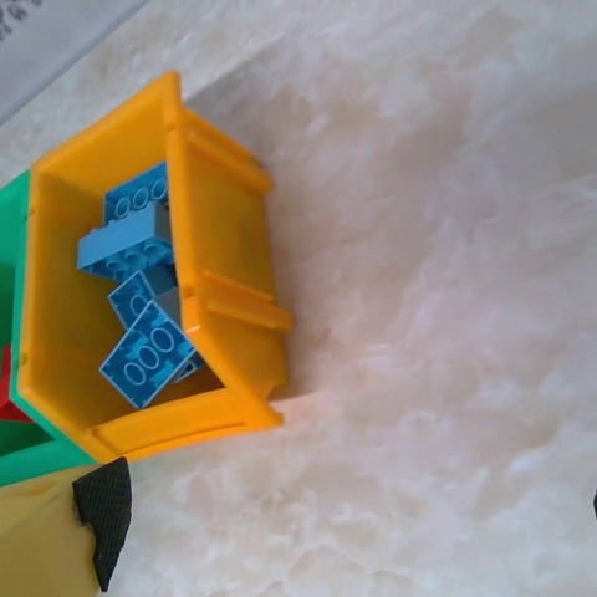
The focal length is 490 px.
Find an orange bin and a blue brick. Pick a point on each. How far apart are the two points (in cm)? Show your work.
Orange bin: at (235, 322), depth ≈ 22.6 cm
Blue brick: at (154, 348), depth ≈ 24.2 cm
Gap across the image ≈ 4.6 cm
Depth gap = 24.2 − 22.6 = 1.6 cm
Straight-line distance = √(gap across the image² + depth gap²) = √(4.6² + 1.6²) = 4.9 cm
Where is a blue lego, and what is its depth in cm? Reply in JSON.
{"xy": [147, 189], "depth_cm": 28.7}
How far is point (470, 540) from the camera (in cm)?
20.5
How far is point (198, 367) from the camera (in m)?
0.269
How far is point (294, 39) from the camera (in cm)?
32.1
